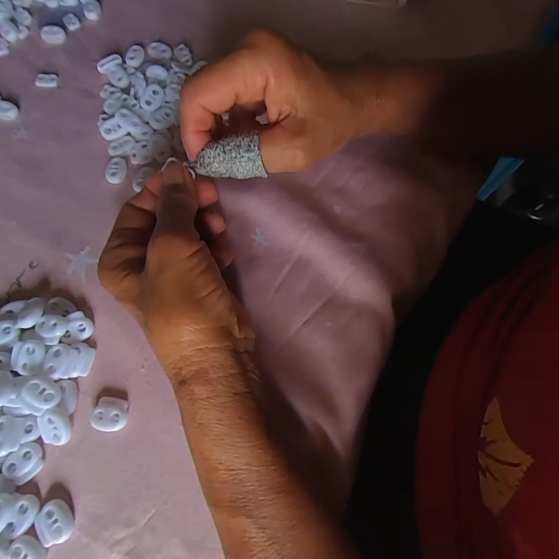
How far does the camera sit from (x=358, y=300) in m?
0.244

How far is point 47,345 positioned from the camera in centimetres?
22.7

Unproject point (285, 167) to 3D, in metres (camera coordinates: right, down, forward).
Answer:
(0.004, -0.067, 0.212)

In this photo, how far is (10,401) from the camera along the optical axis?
0.701ft

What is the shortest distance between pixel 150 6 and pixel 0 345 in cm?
33.3

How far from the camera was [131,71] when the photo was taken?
0.315 metres

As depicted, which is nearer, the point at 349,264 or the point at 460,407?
the point at 460,407

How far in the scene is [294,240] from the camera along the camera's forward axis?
0.843 ft

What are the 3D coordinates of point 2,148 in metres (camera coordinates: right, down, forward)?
(-0.226, -0.106, 0.290)

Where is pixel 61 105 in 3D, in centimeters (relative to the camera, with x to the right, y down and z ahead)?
(-18.8, -15.0, 30.6)

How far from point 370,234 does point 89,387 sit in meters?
0.217

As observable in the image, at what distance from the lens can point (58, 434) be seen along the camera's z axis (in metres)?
0.214

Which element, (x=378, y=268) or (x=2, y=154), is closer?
(x=378, y=268)

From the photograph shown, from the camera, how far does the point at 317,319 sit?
240mm

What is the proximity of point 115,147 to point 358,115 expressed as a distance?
7.58 inches

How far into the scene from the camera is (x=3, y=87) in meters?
0.312

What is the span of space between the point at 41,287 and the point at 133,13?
0.281m

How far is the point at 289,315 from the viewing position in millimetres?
242

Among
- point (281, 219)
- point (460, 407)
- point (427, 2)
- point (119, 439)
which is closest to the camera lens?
point (460, 407)

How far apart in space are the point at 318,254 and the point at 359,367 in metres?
0.081

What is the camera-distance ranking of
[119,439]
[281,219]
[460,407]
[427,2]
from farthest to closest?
[427,2] > [281,219] > [119,439] > [460,407]

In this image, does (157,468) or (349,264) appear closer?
(157,468)

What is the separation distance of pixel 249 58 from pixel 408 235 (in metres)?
0.156
